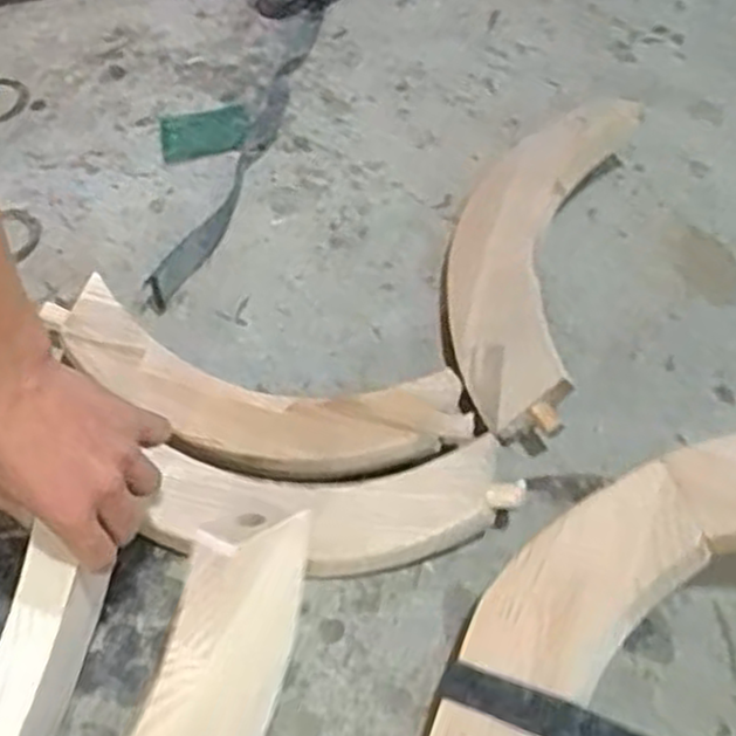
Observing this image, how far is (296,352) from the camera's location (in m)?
0.697

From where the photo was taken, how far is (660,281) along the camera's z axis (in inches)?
28.54

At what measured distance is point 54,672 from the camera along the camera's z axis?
1.610ft

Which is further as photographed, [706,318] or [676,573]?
[706,318]

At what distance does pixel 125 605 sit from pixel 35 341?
22.7 centimetres

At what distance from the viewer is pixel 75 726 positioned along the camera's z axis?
21.45 inches

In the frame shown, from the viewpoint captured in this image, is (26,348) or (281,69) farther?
(281,69)

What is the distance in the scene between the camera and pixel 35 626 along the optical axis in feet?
1.592

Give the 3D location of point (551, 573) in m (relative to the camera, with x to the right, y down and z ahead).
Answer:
(0.109, 0.122, 0.537)

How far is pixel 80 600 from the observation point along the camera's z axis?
49.7cm

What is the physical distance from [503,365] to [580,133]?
261 millimetres

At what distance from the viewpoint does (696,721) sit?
54.5 centimetres

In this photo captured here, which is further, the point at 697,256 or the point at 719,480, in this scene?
the point at 697,256

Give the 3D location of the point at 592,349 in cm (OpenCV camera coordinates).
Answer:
(17.1, -1.4, 69.0)

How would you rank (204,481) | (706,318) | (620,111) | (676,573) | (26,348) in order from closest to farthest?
(26,348)
(676,573)
(204,481)
(706,318)
(620,111)

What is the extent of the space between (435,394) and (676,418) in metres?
0.181

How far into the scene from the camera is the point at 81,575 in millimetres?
492

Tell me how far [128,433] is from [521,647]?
257 millimetres

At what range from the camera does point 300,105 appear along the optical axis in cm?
86.1

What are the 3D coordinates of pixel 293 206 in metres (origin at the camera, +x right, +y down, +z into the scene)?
(-0.066, -0.142, 0.782)

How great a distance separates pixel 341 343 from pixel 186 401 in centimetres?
13.4

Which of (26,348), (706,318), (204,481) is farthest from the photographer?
(706,318)
